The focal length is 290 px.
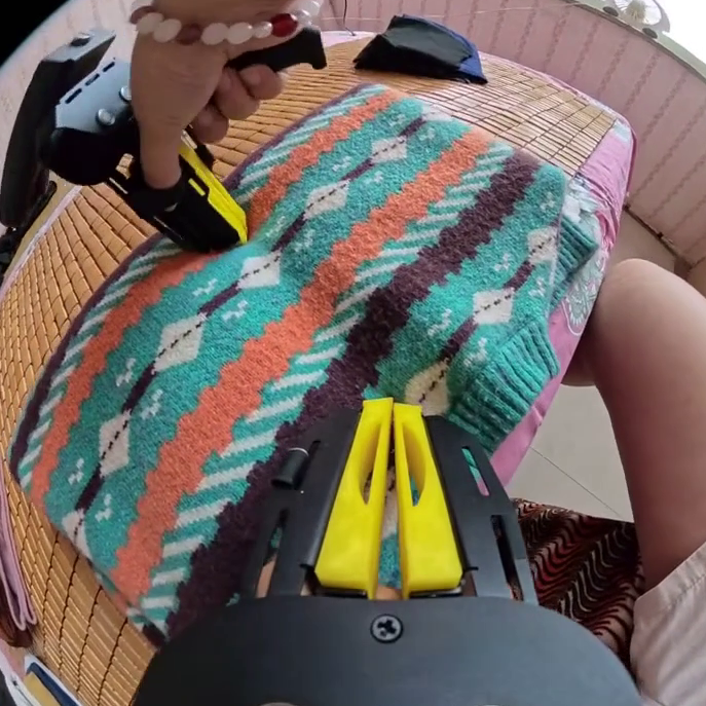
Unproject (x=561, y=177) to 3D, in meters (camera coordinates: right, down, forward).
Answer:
(0.186, -0.179, 0.204)

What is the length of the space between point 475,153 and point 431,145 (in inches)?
1.59

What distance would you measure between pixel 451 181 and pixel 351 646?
0.889 feet

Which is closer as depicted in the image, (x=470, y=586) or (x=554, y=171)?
(x=470, y=586)

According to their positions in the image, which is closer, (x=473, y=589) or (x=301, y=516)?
(x=473, y=589)

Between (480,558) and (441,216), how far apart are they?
0.212 meters

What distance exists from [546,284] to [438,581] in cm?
22.2

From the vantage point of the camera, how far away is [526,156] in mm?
216

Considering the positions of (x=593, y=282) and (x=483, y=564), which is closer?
(x=483, y=564)

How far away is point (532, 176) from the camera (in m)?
0.206

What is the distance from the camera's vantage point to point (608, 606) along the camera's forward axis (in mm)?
132

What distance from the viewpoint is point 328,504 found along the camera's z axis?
0.073 metres

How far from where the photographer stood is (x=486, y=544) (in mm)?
56

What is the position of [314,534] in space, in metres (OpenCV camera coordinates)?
(-0.011, 0.046, 0.064)

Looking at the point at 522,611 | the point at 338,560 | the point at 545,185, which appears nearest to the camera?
the point at 522,611

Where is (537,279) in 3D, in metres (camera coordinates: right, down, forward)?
(0.138, -0.062, 0.190)

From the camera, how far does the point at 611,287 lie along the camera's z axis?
233mm

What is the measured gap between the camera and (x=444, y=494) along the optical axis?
0.074 m

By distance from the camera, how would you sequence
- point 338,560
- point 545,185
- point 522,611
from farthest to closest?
point 545,185
point 338,560
point 522,611

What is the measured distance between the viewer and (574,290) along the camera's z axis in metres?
0.223

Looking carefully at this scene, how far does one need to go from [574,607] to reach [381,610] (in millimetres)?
339

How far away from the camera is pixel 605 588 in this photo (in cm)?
15.2
